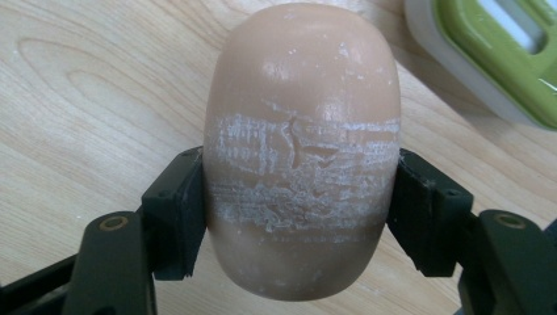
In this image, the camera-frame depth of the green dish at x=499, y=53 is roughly 3.9 in.
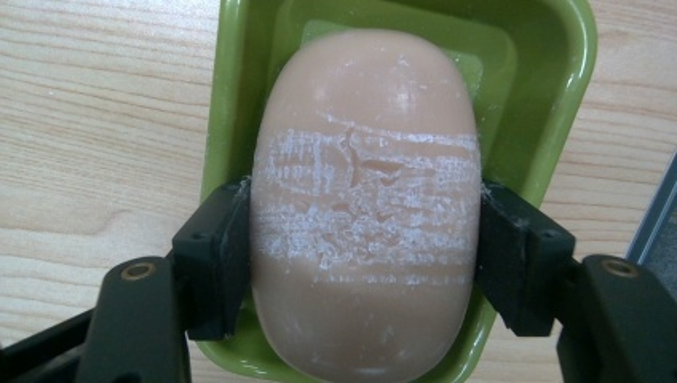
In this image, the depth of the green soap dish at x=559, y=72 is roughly 3.3 in.
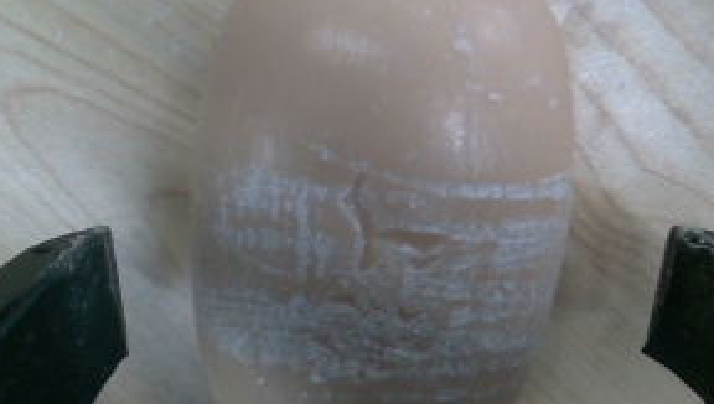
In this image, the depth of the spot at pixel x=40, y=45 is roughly 3.6 in.
